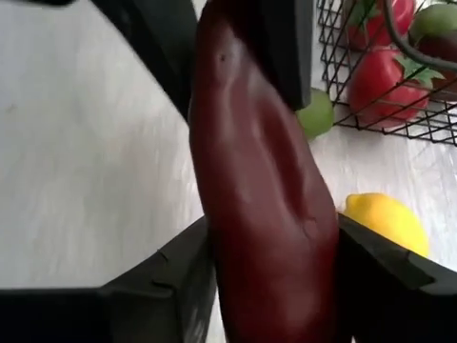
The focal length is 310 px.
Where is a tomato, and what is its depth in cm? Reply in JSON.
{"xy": [364, 31], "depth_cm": 30.2}
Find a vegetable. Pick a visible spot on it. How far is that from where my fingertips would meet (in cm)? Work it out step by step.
Where the fingertips would meet: pixel (274, 226), depth: about 10.9 cm
Vegetable: pixel (268, 205), depth: about 8.5 cm
Forward = object depth - fingertip depth = 8.5 - 10.9 = -2.4 cm
Right of the fingertips: about -0.4 cm
Down from the fingertips: about -1.0 cm
Distance = sqrt(forward^2 + right^2 + down^2) = sqrt((-2.4)^2 + (-0.4)^2 + (-1.0)^2) = 2.6 cm
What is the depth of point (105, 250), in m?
0.220
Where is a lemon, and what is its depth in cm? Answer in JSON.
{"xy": [378, 211], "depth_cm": 22.8}
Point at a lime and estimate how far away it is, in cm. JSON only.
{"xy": [314, 115], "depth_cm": 25.6}
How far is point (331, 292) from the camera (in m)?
0.088
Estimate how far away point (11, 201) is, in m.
0.217
